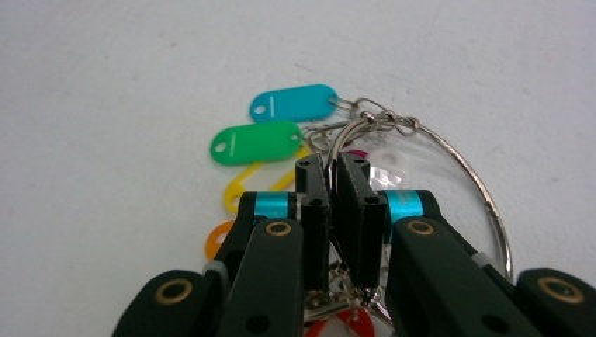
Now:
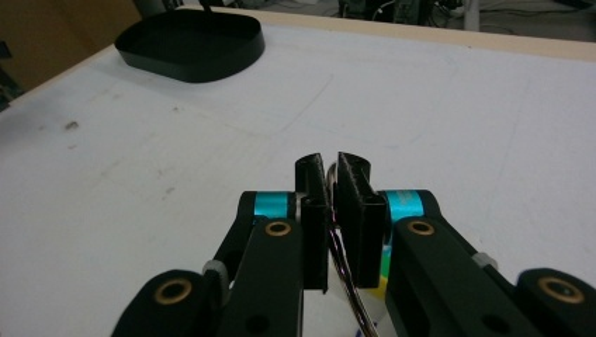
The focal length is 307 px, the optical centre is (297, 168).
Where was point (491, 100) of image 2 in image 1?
out of view
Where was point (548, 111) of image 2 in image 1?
out of view
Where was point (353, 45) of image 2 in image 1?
out of view
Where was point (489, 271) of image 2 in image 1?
on the gripper
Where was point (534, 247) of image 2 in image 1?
[468, 93]
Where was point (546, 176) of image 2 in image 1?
[487, 13]
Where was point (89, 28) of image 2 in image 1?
out of view
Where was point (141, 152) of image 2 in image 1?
out of view
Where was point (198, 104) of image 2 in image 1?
out of view
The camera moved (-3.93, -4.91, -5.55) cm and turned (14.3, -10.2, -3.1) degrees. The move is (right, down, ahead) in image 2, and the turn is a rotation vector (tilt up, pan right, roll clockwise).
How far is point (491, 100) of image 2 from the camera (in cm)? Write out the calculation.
Same point in image 1: out of view, so can't triangulate
Depth ≈ 30.5 cm
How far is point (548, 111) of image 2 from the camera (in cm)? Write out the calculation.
Same point in image 1: out of view, so can't triangulate
Depth ≈ 28.2 cm
